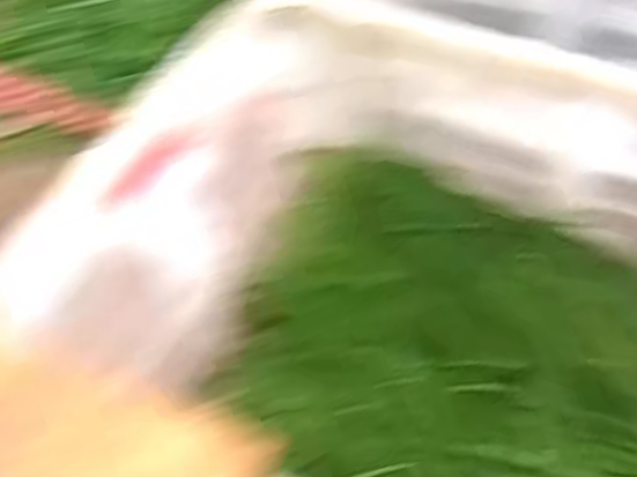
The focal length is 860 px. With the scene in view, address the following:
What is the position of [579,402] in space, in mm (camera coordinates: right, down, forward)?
(230, 145, 738)

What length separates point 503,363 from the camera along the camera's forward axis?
773 mm

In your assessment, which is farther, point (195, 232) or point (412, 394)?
point (195, 232)

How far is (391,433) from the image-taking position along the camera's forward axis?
0.742m

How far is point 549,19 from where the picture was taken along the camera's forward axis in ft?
3.204

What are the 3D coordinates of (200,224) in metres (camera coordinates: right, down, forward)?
(-0.114, -0.014, 0.872)

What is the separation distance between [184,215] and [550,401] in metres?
0.384

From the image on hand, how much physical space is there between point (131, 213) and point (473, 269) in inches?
12.72

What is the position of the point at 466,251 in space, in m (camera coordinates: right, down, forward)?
(0.148, 0.013, 0.845)

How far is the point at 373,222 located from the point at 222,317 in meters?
0.181

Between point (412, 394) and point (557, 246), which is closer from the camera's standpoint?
point (412, 394)

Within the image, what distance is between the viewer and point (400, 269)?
33.00 inches

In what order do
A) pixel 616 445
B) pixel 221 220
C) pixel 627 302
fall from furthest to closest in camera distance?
1. pixel 221 220
2. pixel 627 302
3. pixel 616 445

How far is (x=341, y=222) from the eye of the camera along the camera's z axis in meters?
0.865

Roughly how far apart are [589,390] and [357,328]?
8.92 inches

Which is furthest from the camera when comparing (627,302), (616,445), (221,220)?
(221,220)

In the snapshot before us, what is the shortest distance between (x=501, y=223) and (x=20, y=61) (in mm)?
868

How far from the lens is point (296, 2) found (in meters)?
0.796

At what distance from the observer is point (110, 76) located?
1.364 m

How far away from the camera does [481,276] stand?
0.829m

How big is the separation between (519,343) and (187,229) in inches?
13.21

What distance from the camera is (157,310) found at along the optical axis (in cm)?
82.5

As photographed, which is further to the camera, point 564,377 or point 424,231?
point 424,231
